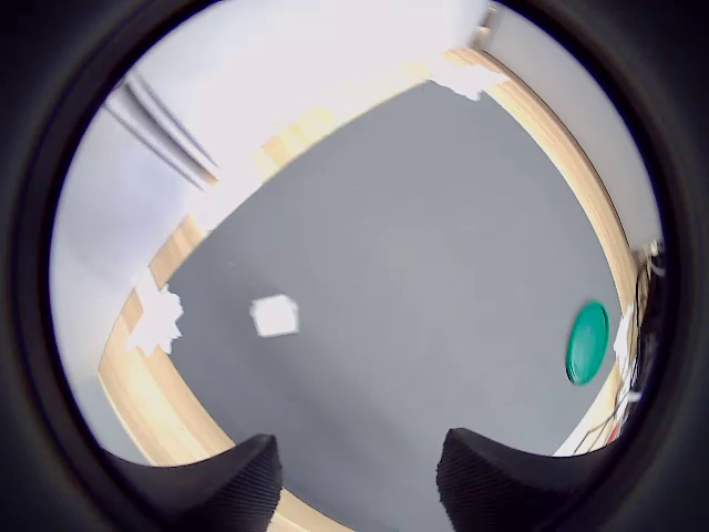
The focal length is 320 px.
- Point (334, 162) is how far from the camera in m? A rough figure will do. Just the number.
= 0.22
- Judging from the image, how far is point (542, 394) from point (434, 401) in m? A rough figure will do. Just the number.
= 0.11
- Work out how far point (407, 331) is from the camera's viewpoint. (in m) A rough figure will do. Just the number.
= 0.21
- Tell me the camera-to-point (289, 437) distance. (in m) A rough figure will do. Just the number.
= 0.20
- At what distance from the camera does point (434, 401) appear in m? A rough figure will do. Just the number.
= 0.20
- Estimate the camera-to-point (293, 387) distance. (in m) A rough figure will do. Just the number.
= 0.20
